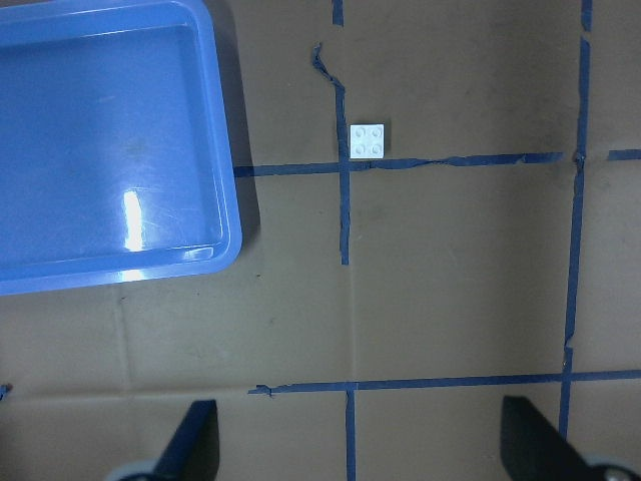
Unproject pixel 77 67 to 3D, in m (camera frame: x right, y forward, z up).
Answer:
(-0.242, 0.449, 0.165)

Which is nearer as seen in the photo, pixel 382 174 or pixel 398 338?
pixel 382 174

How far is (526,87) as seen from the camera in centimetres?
45.4

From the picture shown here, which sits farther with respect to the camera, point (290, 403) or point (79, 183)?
point (290, 403)

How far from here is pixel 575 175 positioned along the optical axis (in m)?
0.470

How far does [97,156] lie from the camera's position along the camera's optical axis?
46.5cm

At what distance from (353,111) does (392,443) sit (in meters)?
0.367

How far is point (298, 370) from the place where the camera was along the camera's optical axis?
50.8cm

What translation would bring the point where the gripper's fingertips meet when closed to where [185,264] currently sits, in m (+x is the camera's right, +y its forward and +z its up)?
(-0.149, 0.294, 0.034)

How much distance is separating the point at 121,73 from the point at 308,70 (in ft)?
0.599

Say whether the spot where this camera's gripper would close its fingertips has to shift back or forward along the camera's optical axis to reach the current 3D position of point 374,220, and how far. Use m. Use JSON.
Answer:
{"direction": "forward", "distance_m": 0.319}

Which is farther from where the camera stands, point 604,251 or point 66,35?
point 604,251

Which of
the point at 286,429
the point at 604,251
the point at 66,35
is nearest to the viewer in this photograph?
the point at 66,35

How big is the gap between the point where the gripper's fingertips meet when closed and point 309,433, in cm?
39.8

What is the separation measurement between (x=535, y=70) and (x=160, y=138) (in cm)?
37.5

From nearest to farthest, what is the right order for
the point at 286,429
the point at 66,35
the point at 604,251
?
1. the point at 66,35
2. the point at 604,251
3. the point at 286,429

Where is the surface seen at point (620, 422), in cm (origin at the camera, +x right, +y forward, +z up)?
(33.2, 52.0, -20.9)

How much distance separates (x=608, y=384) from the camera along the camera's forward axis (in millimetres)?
512

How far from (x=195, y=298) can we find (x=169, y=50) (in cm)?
25.0

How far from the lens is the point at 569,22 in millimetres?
443

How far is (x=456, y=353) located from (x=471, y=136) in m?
0.231

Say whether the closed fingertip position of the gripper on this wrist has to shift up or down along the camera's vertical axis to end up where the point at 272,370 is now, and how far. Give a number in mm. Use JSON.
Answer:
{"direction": "down", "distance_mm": 86}

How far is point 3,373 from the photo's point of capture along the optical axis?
1.670 ft

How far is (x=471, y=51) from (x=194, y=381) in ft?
1.468

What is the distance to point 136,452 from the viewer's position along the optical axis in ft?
1.727

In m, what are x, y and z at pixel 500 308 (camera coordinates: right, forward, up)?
(0.186, 0.496, -0.076)

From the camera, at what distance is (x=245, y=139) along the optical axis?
0.463m
